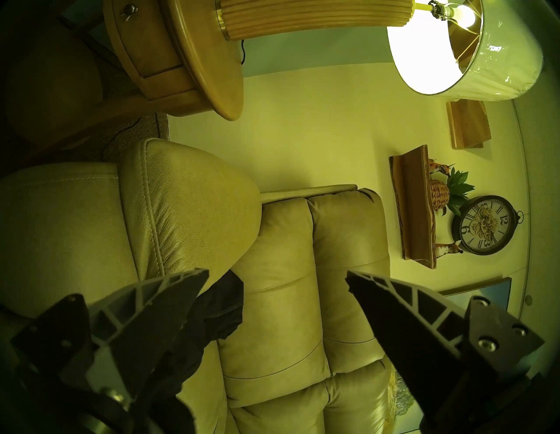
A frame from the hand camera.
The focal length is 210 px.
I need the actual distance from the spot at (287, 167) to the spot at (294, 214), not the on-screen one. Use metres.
0.594m
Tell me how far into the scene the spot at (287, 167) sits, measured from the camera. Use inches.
47.9in
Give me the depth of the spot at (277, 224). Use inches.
25.9in
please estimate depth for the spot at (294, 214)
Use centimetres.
69.1cm
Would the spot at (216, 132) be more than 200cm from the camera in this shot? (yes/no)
no
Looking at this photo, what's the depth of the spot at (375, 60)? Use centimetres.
111.8cm
